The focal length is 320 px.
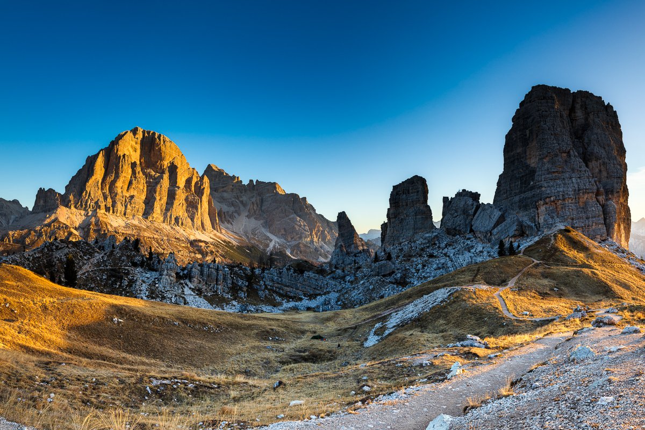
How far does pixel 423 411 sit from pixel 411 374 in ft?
29.3

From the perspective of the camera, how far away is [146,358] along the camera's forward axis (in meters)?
32.9

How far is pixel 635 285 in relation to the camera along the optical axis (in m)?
61.8

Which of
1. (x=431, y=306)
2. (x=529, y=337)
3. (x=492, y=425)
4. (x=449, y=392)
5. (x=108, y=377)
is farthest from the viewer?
(x=431, y=306)

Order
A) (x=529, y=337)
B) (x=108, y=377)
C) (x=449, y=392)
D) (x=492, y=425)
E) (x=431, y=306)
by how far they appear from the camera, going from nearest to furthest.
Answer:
(x=492, y=425) < (x=449, y=392) < (x=108, y=377) < (x=529, y=337) < (x=431, y=306)

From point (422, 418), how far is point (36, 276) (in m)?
63.0

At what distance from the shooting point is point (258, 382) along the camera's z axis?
26000mm

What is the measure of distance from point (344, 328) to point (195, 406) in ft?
129

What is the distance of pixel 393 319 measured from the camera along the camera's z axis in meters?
51.1

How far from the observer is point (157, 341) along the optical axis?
37719 mm

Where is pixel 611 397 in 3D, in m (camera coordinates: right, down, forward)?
(8.05, 5.08, 9.03)

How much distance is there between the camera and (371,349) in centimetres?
3859

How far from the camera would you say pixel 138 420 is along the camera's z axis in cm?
1317

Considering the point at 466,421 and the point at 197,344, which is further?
the point at 197,344

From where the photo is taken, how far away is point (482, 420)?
10086 mm

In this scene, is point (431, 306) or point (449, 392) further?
point (431, 306)

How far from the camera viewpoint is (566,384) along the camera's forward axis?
1158 cm

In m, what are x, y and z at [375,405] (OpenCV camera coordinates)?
(2.40, 8.62, 14.73)

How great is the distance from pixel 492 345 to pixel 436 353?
5364 millimetres

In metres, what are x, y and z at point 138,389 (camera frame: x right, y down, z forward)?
(-11.68, 11.10, 20.59)

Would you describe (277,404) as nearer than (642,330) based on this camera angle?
Yes

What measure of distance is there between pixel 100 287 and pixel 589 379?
9171 centimetres

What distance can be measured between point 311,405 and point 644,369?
1354cm
